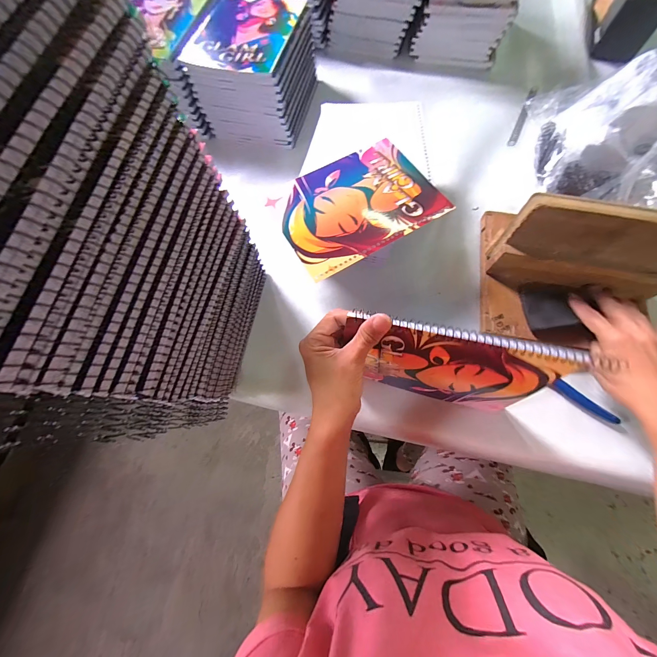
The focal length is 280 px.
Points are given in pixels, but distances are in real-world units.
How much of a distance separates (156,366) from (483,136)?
0.622 metres

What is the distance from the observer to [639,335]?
305mm

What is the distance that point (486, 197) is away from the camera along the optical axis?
46.3 centimetres

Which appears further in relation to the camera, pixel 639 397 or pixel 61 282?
pixel 639 397

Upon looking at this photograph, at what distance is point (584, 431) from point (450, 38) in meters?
0.705

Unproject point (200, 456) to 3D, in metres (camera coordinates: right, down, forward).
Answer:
(-0.476, 0.477, 1.056)

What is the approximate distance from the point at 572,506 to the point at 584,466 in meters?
1.024

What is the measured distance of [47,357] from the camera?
0.126 meters

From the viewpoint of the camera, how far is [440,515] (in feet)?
1.269

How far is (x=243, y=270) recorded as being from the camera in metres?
0.333

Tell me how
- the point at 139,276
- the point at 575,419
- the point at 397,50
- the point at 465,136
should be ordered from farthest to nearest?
the point at 397,50 > the point at 465,136 > the point at 575,419 > the point at 139,276

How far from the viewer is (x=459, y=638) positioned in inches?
7.50

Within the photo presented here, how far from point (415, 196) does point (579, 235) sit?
18.9cm

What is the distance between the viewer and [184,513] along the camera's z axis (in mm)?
1019

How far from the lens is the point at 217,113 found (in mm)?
491

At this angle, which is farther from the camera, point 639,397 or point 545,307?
point 545,307

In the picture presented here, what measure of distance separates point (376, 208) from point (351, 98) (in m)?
0.357

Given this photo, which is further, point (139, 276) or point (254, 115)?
point (254, 115)

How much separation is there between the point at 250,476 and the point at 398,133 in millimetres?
1136

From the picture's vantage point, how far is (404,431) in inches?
14.41

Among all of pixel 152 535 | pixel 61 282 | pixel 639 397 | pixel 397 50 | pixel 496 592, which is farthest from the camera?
pixel 152 535

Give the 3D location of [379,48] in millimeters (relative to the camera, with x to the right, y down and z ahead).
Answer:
(106, -578, 586)

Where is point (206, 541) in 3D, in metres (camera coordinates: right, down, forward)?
(-0.429, 0.746, 0.995)
